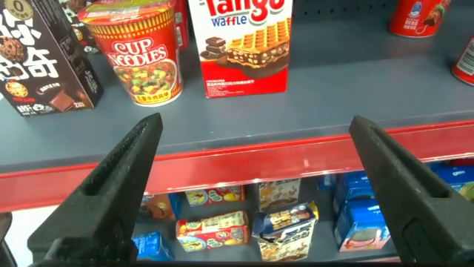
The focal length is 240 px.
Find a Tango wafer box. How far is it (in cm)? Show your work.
Location: (242, 27)
Opposite edges: (198, 48), (289, 48)
Size in the image = 289 - 198 = 91 px
Physical size: about 9.7 cm
Depth = focal length * physical size / size in the image = 240 * 9.7 / 91 = 25.6 cm
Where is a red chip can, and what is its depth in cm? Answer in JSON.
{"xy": [418, 14], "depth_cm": 36.1}
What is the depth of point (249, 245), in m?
0.568
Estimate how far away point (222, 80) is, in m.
0.281
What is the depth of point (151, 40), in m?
0.237
